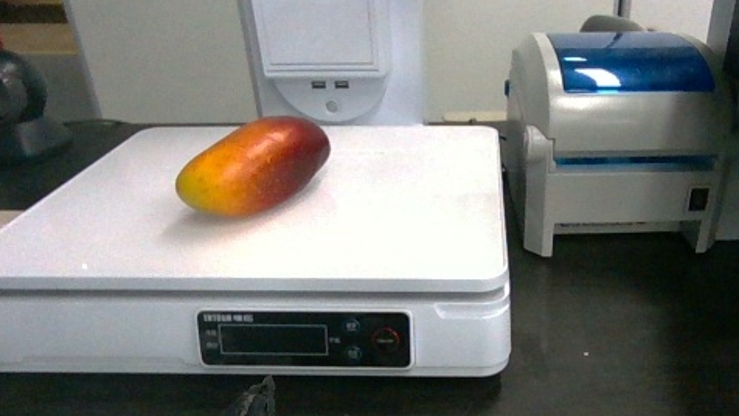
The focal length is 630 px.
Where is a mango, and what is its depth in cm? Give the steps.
Location: (264, 162)
Edges: (194, 209), (318, 126)
Apparent size = √((318 − 194)² + (209 − 126)²) = 149 px
Real size ≈ 11.0 cm
Distance from the camera = focal length × real size / apparent size = 630 × 11.0 / 149 = 46.5 cm
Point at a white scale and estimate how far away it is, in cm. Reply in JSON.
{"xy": [233, 292], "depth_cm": 38.1}
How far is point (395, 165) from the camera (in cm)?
53.0
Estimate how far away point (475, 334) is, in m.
0.388
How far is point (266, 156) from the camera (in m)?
0.428
